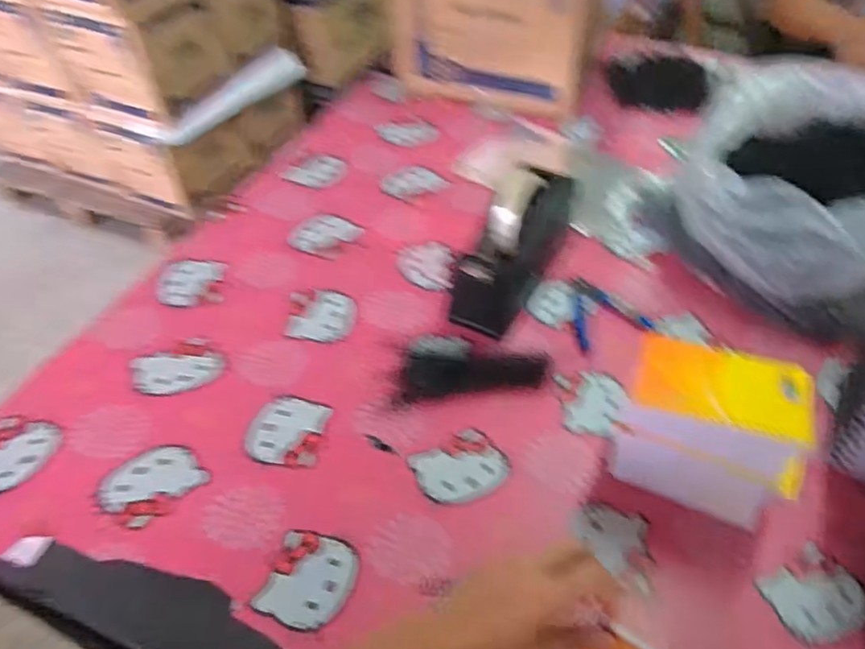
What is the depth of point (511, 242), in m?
0.674
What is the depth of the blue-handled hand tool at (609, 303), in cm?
72.1
